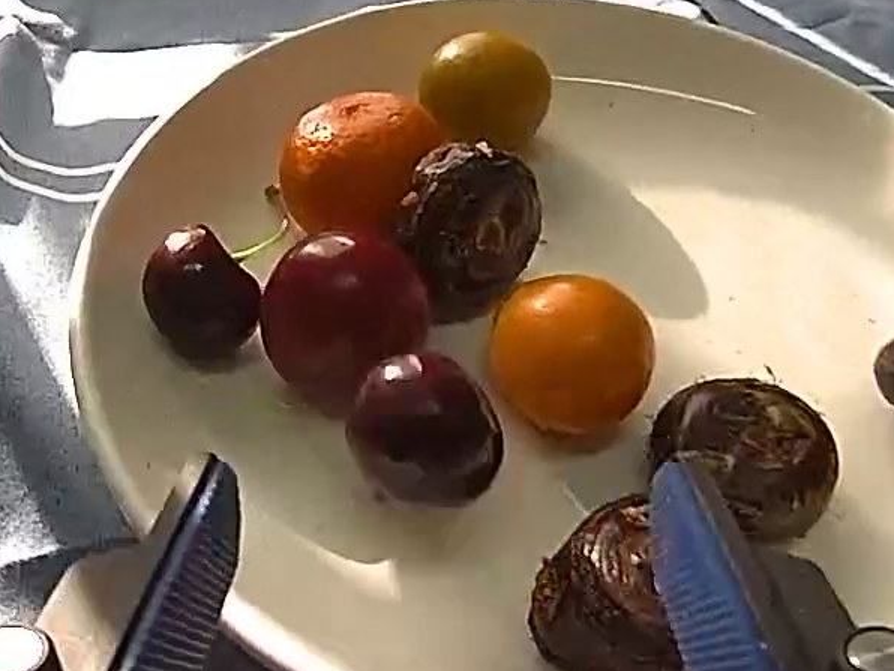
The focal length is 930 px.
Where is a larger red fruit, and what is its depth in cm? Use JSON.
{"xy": [344, 317], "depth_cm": 19.6}
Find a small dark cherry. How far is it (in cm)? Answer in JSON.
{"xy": [201, 291], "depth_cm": 20.5}
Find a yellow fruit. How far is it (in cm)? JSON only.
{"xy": [483, 89], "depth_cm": 26.9}
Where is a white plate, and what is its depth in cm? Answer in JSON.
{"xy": [828, 194], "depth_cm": 28.1}
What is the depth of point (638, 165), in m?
0.290
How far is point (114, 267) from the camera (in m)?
0.208
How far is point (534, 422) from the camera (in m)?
0.213
